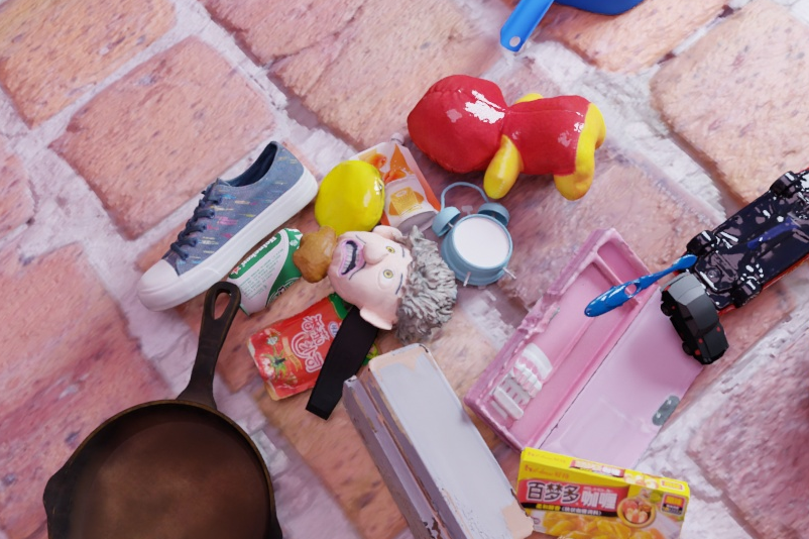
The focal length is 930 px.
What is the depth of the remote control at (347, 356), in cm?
95.4
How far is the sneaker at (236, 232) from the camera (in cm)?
100.6
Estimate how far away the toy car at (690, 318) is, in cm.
90.5
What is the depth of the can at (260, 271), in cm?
100.3
